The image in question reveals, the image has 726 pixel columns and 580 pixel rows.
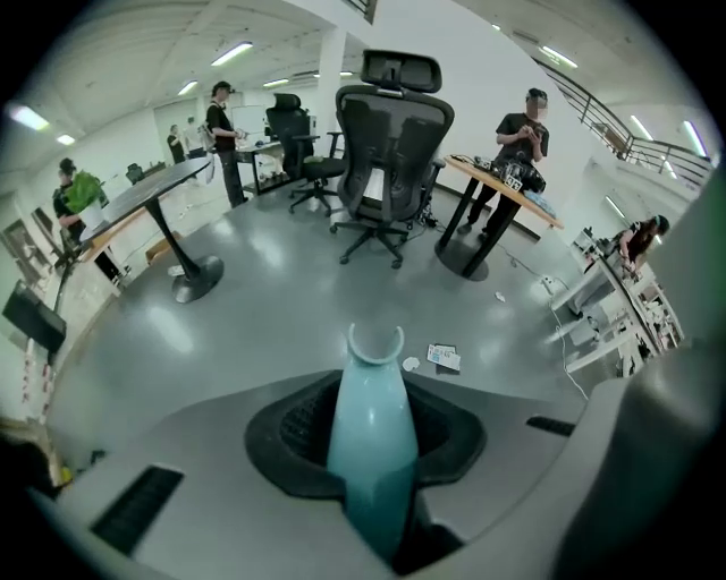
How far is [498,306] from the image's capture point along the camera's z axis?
4.033 feet

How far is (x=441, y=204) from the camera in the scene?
7.943 ft

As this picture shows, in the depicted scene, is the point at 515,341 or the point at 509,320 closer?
the point at 515,341

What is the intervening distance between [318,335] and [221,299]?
717 mm

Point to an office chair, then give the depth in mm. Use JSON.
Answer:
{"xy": [387, 147], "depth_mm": 744}

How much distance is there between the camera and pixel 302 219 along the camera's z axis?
1623mm

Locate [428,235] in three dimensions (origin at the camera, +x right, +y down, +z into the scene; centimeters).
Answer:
(71.5, -59.1, 173.8)

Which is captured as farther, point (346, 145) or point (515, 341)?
point (515, 341)

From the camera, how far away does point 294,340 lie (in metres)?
0.878

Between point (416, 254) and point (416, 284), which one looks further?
point (416, 254)

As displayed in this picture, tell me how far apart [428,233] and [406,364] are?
1430mm

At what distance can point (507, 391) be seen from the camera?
796mm

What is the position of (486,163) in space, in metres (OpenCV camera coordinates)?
(1.030, -1.050, 1.046)

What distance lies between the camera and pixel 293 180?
227.4 centimetres

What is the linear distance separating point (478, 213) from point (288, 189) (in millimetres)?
2529

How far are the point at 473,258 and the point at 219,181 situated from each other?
4.662 m

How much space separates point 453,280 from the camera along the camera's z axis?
1342 mm

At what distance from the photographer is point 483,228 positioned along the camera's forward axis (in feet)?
6.189
